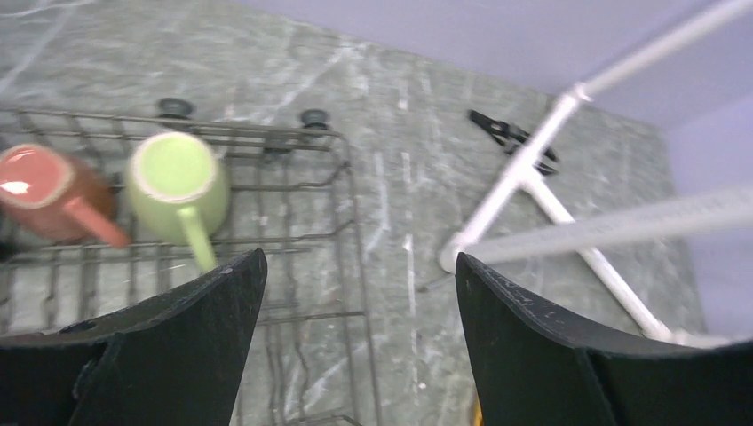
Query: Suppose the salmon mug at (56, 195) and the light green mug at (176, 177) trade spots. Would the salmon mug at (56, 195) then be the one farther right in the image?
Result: yes
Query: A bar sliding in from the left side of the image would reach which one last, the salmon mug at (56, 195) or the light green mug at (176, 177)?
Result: the light green mug
